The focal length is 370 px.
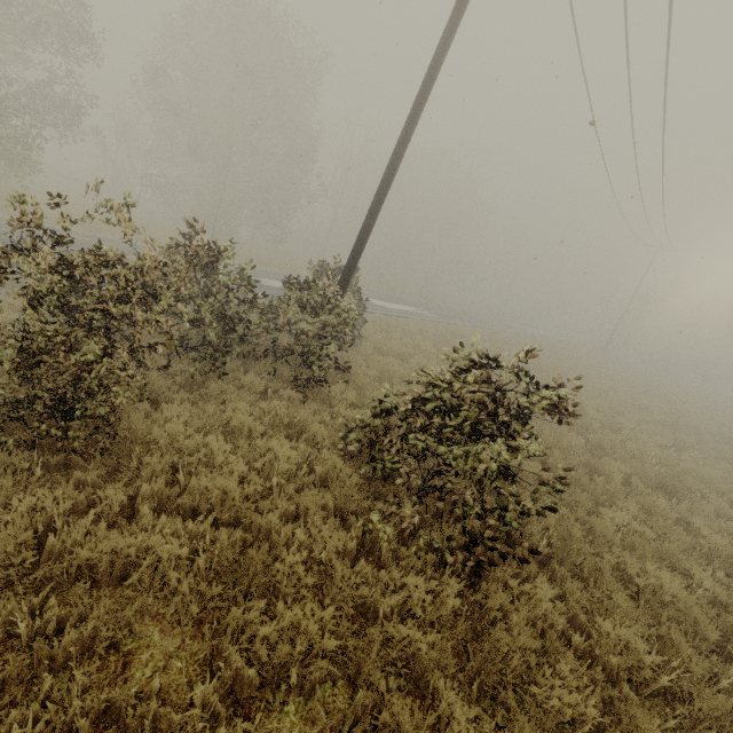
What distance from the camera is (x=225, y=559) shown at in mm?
3932

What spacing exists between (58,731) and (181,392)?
493 cm

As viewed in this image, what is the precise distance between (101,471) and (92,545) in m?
1.54

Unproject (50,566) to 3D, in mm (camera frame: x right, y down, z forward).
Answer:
(-2954, 1871, 3432)

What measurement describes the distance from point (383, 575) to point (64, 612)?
119 inches

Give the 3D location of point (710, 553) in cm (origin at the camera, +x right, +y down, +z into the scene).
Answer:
(659, 359, 702)

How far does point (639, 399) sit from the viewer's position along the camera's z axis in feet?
67.5

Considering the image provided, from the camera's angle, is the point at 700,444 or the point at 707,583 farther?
the point at 700,444

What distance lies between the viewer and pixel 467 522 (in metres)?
5.71

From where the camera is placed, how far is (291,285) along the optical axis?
8.12 metres

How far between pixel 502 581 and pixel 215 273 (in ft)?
22.5

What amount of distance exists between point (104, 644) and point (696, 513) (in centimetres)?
1125

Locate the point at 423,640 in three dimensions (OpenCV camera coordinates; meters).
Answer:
(0.54, 2.64, 3.52)

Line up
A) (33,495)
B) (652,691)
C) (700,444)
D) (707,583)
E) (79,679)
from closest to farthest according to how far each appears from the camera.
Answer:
(79,679)
(33,495)
(652,691)
(707,583)
(700,444)

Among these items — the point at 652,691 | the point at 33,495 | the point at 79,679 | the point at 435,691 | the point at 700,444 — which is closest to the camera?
the point at 79,679

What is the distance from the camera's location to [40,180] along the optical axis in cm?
3025

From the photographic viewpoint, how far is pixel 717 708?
372 cm

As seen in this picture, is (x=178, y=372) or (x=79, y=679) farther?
(x=178, y=372)

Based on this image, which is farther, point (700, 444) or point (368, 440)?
point (700, 444)

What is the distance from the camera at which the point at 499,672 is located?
3664 mm

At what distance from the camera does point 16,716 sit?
7.93 ft
